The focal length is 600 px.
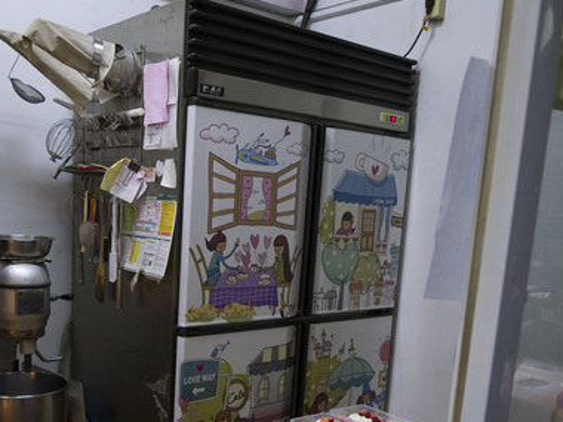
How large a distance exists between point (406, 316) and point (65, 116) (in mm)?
1744

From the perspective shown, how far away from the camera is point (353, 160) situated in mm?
2509

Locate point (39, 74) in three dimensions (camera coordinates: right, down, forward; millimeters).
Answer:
(-1016, -548, 2532)

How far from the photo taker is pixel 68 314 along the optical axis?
8.55ft

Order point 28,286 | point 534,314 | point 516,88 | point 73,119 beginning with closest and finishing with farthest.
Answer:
1. point 516,88
2. point 534,314
3. point 28,286
4. point 73,119

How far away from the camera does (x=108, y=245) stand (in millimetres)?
2284

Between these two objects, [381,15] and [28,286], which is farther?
[381,15]

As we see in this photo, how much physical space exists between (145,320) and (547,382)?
162 centimetres

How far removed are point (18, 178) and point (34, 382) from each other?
2.85 ft

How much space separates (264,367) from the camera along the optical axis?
2245 mm

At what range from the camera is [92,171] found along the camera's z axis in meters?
2.32

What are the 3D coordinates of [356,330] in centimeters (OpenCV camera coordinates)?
(32, 53, 259)

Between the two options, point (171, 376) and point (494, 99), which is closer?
point (494, 99)

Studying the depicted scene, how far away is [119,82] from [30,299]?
0.82 m

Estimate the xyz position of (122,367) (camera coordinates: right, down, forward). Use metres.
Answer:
(-0.62, 0.61, 2.19)

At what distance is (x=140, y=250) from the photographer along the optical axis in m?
2.10

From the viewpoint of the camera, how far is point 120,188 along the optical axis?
84.6 inches

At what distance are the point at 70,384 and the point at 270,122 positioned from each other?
121cm

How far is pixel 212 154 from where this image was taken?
2.01m

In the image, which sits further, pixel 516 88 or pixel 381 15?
pixel 381 15

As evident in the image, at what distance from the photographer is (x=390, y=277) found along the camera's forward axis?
273 centimetres

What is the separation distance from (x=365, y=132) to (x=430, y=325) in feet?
2.87

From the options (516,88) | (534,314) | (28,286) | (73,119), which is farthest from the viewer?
(73,119)
